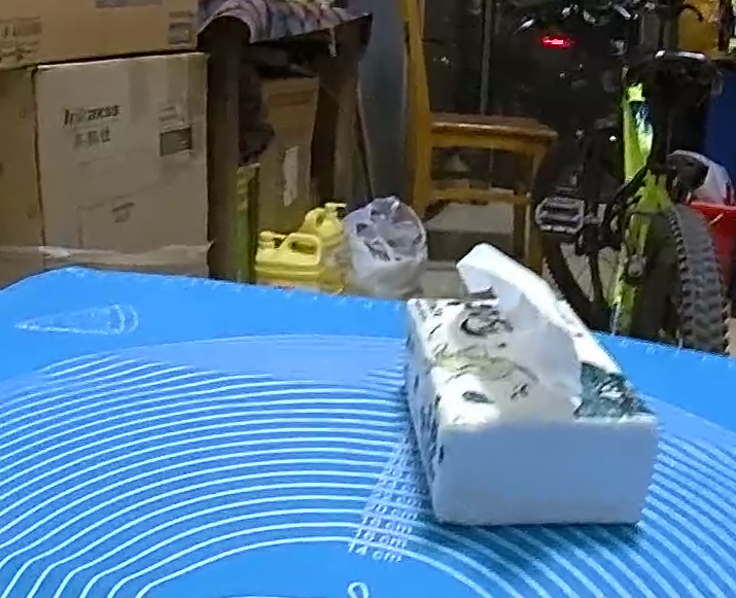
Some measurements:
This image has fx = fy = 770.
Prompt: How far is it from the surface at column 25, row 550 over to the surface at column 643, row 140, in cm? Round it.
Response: Roughly 113 centimetres.

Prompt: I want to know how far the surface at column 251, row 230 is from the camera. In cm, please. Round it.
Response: Roughly 153 centimetres.

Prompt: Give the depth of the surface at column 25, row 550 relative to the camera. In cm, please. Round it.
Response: Roughly 26 centimetres.

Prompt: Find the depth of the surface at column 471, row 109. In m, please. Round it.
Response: Roughly 3.08 metres.

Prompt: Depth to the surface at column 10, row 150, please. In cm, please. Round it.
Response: Roughly 95 centimetres.

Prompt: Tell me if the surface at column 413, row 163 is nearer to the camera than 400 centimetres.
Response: Yes.

